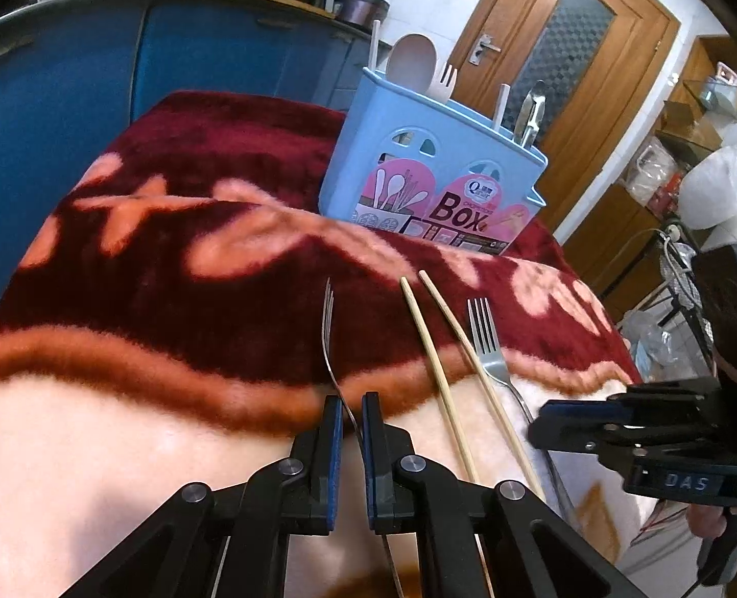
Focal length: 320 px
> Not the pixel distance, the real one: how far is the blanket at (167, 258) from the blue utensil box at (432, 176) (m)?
0.174
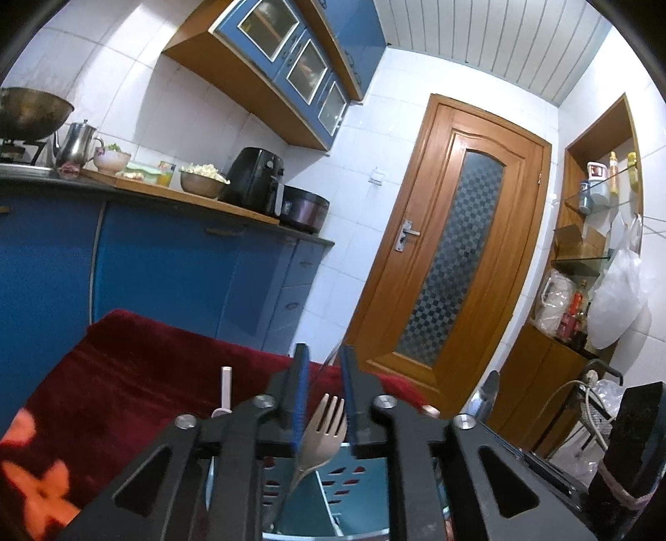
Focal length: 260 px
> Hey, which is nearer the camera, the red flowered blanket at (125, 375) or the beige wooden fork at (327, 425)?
beige wooden fork
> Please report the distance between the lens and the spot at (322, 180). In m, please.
1.482
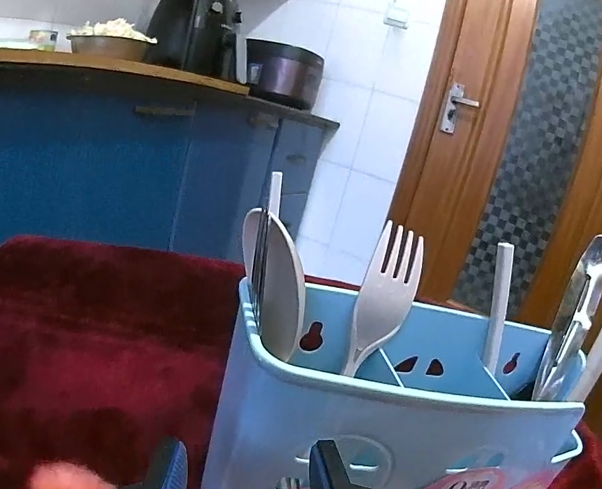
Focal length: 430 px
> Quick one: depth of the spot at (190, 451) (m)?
0.201
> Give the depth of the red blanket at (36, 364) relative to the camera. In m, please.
0.220
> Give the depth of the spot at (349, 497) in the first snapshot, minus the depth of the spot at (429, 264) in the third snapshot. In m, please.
-1.370
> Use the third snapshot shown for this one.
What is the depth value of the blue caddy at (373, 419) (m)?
0.124
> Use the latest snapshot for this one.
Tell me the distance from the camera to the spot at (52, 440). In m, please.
0.178
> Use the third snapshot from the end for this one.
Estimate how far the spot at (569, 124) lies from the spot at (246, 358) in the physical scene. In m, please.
1.622
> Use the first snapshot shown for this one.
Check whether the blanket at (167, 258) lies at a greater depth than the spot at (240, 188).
No.
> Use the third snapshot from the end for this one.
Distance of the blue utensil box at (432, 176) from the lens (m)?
0.205
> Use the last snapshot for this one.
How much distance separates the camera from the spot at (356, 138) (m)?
1.491
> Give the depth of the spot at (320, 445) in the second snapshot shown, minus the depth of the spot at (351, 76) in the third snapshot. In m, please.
-1.326
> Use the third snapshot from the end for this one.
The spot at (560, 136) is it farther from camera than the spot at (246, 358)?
Yes.
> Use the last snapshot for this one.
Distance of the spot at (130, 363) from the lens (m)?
0.249
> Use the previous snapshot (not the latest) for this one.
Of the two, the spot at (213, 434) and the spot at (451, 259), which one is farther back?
spot at (451, 259)
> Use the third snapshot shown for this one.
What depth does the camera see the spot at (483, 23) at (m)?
1.250
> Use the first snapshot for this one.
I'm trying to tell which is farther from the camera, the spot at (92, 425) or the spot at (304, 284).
spot at (304, 284)
